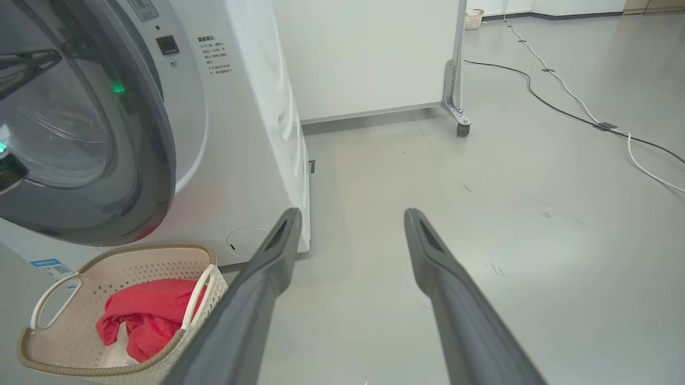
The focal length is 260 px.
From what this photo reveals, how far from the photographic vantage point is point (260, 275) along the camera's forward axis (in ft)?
0.228

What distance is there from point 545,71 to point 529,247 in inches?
49.24

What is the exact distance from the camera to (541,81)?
4.009ft

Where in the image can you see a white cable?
(582, 103)

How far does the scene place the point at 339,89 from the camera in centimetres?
95.1

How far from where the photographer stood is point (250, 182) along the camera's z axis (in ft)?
1.442

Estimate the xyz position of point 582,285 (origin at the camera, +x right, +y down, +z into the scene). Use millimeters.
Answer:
(440, 170, 462)

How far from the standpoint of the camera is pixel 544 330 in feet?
1.364

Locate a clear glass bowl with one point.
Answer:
(58, 123)

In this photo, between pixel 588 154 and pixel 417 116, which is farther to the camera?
pixel 417 116

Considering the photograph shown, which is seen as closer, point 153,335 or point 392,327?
point 153,335

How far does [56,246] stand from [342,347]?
57.0cm

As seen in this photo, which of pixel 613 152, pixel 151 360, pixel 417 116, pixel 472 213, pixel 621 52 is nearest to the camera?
pixel 151 360

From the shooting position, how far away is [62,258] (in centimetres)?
50.3

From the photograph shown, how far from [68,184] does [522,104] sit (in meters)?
1.382

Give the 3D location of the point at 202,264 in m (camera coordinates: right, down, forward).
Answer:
(-0.261, 0.137, 0.497)

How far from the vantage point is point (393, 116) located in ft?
3.631

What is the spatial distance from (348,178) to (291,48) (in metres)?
0.464

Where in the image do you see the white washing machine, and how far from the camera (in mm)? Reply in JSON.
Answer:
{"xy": [246, 134], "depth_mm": 385}

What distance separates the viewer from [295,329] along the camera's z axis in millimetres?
472

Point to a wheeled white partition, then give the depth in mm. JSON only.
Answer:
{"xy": [457, 107], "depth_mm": 994}
